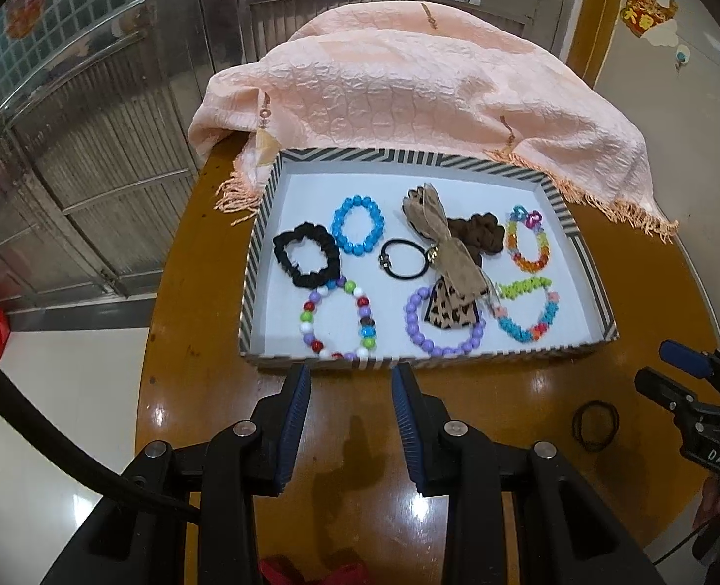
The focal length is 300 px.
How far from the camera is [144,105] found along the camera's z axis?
486 mm

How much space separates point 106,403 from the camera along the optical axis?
898mm

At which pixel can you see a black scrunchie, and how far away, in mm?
[305, 254], 273 mm

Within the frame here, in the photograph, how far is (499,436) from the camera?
0.656 feet

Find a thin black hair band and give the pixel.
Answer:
(596, 419)

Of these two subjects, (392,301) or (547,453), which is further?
(392,301)

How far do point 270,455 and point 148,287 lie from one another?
139.9cm

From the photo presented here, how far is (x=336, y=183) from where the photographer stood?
320 millimetres

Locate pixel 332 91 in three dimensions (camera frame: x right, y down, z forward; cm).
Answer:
(-3.1, -23.9, 30.1)

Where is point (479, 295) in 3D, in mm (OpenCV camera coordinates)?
(94, 2, 226)

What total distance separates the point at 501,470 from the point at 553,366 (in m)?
0.217

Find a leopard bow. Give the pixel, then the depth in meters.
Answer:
[451, 279], 0.231 meters

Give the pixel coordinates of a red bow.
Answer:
[342, 584]

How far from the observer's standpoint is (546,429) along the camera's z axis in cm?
20.1

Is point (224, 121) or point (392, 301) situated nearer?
point (392, 301)

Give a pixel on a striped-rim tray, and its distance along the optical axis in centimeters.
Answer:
(249, 308), 21.5 centimeters

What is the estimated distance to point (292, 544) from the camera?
156 mm

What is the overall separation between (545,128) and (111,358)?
162.8 cm

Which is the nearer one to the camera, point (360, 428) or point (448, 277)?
point (360, 428)

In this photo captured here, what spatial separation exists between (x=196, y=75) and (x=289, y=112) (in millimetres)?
403

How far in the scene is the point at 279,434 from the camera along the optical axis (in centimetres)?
7.7

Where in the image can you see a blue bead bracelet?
[358,226]

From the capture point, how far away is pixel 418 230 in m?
0.286
